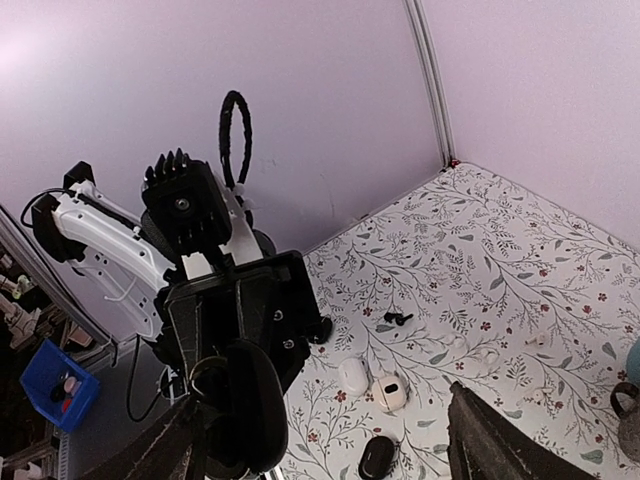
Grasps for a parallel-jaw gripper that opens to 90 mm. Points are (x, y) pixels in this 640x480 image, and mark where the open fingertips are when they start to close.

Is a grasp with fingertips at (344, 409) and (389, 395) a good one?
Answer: No

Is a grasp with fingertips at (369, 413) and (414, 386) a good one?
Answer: Yes

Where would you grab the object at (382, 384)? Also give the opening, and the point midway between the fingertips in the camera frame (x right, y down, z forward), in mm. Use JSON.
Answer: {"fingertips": [[368, 401], [412, 390]], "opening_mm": 65, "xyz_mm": [99, 227, 449]}

